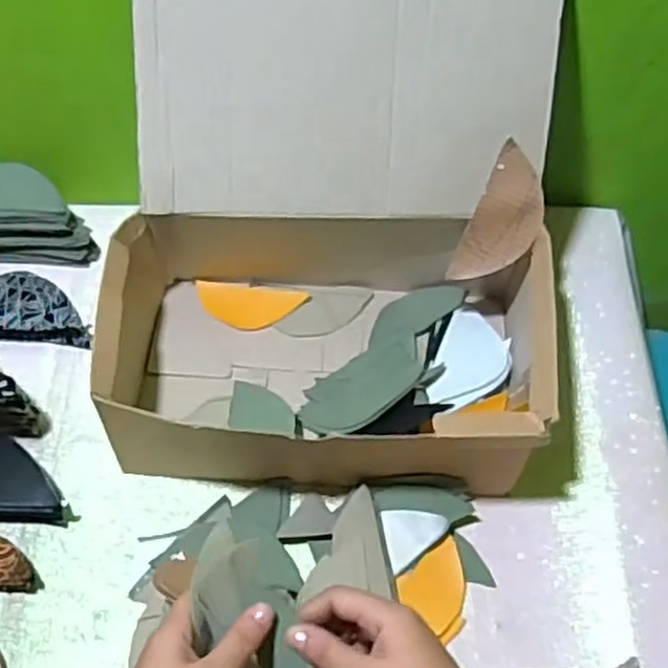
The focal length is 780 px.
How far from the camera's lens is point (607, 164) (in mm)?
750

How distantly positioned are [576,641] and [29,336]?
508 mm

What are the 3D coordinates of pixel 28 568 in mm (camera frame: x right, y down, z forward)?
(-227, 176, 540)

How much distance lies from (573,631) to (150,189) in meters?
0.46

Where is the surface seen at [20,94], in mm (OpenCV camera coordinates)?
(-283, -208, 703)

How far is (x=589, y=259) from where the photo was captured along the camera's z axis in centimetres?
74.2

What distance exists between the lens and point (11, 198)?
28.23 inches

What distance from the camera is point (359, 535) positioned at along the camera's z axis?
1.849 ft

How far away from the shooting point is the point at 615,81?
2.263ft

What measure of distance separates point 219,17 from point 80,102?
0.608 ft

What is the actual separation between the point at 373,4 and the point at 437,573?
41.9cm

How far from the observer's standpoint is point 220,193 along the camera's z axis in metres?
0.64

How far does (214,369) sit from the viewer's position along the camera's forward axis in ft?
2.20

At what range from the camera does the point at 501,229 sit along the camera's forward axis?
0.64m

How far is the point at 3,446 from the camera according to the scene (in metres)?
0.58

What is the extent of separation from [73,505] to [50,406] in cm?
9.9

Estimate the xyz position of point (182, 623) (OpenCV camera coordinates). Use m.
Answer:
(-0.085, 0.163, 0.409)

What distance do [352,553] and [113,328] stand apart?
9.59 inches
